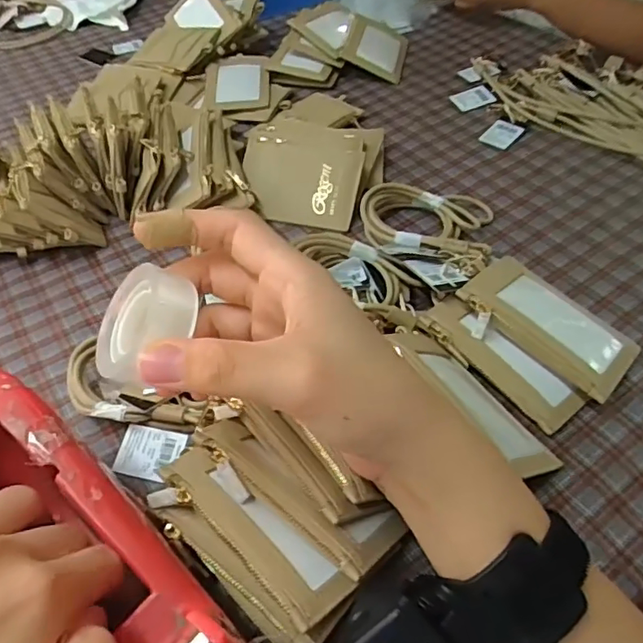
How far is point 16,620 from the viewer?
0.585ft

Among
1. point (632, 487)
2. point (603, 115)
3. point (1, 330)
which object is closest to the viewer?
point (632, 487)

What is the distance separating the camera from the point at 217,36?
2.125ft

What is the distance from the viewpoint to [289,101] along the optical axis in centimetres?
61.4

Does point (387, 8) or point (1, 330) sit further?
point (387, 8)

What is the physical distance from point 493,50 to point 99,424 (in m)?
0.620

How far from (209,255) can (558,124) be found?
45.5 centimetres

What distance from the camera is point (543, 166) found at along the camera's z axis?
0.522 m

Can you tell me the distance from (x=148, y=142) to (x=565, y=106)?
41.5 cm

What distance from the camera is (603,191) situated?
49.4 centimetres

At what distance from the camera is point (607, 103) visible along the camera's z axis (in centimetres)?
56.9

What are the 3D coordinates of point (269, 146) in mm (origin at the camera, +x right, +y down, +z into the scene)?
(-47, -158, 509)

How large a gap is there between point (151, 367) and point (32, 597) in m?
0.084

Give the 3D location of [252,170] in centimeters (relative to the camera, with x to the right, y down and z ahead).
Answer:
(-6.3, -13.7, 50.9)

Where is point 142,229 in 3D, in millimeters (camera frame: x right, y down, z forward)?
(-76, -39, 238)

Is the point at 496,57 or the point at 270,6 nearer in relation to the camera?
the point at 496,57

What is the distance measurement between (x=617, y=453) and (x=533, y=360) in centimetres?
7.0

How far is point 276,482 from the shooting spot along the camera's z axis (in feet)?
0.891

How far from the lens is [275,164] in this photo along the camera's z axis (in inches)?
19.84

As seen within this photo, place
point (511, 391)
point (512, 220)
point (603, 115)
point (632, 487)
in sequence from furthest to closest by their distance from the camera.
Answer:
1. point (603, 115)
2. point (512, 220)
3. point (511, 391)
4. point (632, 487)

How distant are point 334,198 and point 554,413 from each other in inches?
9.91

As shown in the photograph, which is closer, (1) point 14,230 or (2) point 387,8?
(1) point 14,230

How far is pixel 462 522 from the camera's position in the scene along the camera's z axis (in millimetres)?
219
